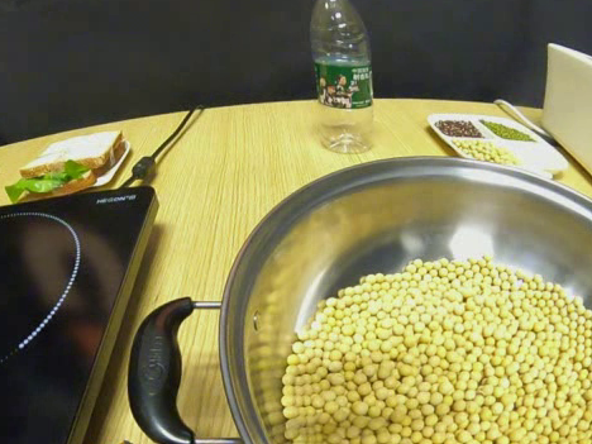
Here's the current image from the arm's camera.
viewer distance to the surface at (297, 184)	41.6 cm
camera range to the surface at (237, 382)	14.1 cm
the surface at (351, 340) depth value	24.1 cm
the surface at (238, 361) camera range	14.9 cm
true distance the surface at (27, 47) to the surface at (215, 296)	67.4 cm
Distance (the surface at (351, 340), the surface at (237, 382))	11.6 cm
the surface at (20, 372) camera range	15.9 cm
